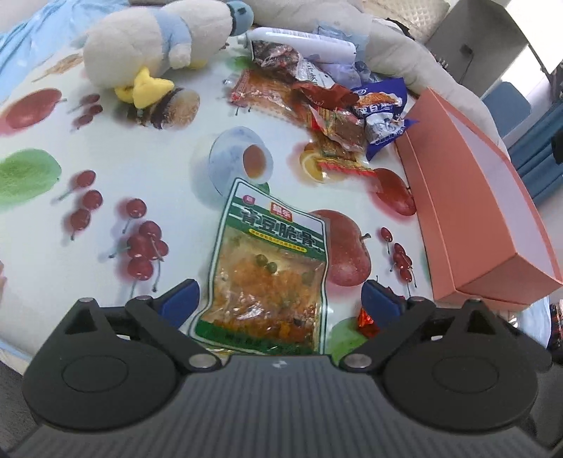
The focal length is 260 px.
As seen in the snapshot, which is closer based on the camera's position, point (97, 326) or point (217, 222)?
point (97, 326)

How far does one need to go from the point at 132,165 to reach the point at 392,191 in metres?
0.325

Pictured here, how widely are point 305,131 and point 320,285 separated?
0.703 feet

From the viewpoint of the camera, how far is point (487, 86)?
1285 millimetres

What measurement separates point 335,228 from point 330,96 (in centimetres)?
22.7

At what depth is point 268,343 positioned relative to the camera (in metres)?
0.167

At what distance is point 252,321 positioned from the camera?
17.1 cm

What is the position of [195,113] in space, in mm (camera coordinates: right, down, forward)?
(-103, -128, 282)

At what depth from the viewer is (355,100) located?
405 millimetres

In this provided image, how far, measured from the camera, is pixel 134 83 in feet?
0.710

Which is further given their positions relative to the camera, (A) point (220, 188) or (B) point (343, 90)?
(B) point (343, 90)

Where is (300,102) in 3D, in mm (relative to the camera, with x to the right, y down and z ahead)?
(27, -180, 368)

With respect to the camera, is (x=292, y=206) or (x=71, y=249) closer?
(x=71, y=249)

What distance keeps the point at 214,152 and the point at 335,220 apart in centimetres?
14.5

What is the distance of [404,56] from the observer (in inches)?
23.08

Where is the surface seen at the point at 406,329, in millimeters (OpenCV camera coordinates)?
(40, 34, 73)

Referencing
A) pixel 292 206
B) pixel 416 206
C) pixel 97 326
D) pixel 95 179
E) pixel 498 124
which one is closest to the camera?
pixel 97 326

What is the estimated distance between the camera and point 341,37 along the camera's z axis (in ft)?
1.605

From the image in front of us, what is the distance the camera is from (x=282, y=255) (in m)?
0.211

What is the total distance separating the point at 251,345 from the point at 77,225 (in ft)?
0.516

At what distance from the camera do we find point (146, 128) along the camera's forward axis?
24.4 centimetres

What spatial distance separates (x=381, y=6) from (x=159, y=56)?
1.866 metres

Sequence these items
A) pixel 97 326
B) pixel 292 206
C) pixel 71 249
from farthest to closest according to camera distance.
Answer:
1. pixel 292 206
2. pixel 71 249
3. pixel 97 326
